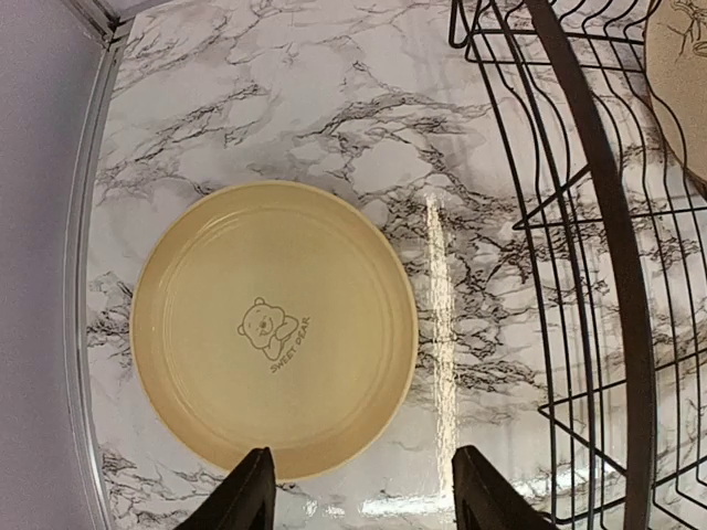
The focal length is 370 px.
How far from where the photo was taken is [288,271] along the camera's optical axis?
25.7 cm

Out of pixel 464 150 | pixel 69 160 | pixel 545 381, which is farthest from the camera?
pixel 69 160

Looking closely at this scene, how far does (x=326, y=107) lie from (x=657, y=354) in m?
0.334

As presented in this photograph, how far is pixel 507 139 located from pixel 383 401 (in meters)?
0.211

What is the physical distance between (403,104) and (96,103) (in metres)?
0.336

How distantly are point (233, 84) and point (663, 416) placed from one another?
0.462 metres

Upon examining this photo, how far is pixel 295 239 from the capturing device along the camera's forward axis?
257 millimetres

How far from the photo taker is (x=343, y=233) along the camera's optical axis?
0.250 meters

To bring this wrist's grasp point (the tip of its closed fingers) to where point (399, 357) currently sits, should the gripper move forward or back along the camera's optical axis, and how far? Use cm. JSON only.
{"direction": "forward", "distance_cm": 13.7}

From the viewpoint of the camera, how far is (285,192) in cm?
24.1

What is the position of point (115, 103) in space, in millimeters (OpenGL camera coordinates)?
(-243, 169, -289)

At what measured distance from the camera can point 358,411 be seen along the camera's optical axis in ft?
0.784

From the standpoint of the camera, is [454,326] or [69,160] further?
[69,160]

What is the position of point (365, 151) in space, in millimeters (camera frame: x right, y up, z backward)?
(4, 89, -265)

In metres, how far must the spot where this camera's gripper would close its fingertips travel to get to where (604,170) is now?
0.118

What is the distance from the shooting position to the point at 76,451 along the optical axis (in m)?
0.257

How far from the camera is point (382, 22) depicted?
0.280 m

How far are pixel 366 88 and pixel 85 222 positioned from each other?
0.276 metres

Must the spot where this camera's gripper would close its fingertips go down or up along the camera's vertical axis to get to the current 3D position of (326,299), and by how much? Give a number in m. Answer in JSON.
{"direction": "up", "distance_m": 0.035}

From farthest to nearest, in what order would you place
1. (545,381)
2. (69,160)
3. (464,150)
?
(69,160) > (464,150) > (545,381)

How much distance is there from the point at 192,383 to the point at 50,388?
176mm

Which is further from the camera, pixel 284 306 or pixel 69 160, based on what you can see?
pixel 69 160

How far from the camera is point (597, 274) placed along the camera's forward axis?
0.243 m

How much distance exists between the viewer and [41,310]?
27.1cm

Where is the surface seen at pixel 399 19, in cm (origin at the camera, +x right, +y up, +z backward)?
(3.5, 22.6, -27.9)

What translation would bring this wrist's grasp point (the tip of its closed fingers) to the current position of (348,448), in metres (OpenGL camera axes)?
(-0.009, -0.059, -0.127)

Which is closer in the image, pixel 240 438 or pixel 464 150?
pixel 240 438
